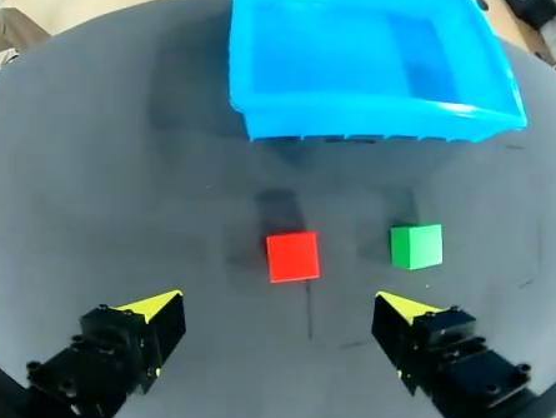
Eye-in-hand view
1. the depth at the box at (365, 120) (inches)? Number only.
6.1
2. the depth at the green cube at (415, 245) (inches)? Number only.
6.3
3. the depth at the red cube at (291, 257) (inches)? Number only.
6.3
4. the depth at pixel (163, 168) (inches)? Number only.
7.4
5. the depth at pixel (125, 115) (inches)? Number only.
7.4
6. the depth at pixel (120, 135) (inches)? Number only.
7.4
